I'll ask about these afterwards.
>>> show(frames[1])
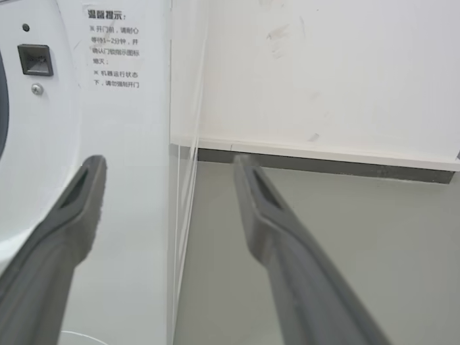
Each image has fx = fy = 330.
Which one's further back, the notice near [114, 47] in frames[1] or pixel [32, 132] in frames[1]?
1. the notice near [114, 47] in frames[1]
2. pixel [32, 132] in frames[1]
2
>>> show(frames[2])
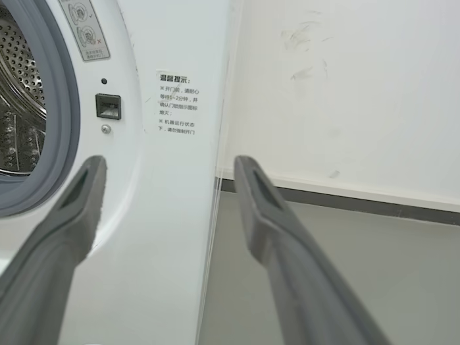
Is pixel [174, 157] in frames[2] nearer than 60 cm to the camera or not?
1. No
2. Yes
2
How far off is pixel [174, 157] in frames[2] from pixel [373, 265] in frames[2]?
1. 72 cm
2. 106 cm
1
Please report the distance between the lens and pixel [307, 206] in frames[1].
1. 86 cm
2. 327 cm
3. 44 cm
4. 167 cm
1
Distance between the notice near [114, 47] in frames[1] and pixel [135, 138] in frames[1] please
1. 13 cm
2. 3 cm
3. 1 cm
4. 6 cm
4
